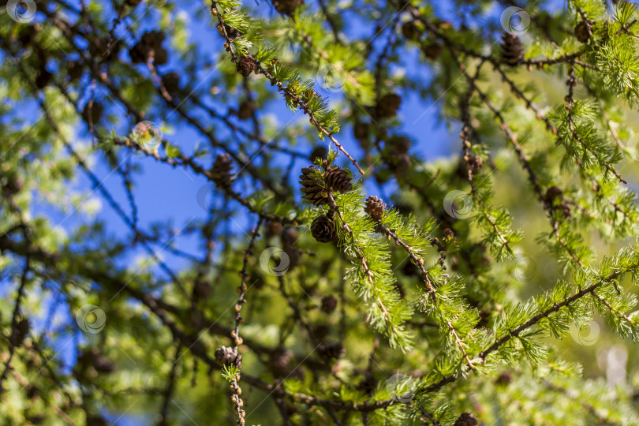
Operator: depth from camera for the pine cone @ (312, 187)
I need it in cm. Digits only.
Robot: 47.8
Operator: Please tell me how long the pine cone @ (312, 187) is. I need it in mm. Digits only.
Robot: 29
